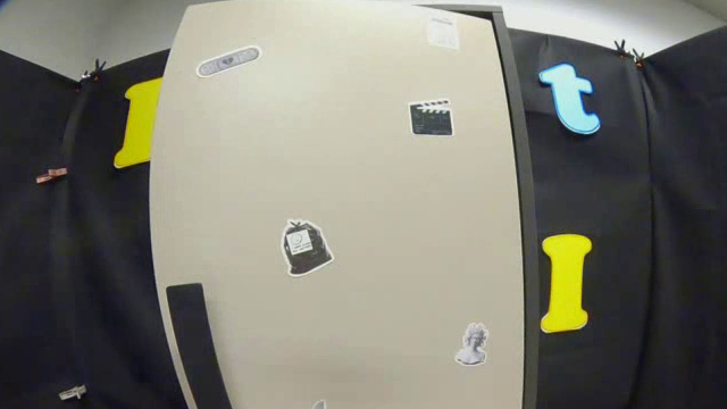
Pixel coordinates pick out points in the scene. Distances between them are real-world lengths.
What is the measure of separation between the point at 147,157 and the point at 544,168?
38.65 inches

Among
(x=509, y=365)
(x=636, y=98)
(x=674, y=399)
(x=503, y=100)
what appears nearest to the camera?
(x=509, y=365)

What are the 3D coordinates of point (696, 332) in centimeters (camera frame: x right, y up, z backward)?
(86.8, -33.6, -62.8)

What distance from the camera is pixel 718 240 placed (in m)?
0.613

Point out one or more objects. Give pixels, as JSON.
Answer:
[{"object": "black vertical handle", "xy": [201, 358]}, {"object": "shoe cabinet", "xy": [341, 266]}]

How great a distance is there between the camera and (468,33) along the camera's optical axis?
1.139 ft

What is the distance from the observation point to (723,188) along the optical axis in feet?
2.004

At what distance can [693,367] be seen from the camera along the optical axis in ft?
1.977

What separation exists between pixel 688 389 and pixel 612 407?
0.885ft

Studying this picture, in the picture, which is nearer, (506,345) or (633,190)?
(506,345)

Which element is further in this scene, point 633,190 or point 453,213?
point 633,190

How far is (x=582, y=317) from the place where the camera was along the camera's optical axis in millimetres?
819

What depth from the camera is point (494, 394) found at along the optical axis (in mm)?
292

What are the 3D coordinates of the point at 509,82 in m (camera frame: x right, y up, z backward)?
(0.142, 0.153, -0.350)

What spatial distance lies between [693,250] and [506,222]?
0.828 metres

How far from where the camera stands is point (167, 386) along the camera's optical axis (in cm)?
70.9

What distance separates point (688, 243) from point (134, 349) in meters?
1.461

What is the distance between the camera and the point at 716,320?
57.2cm
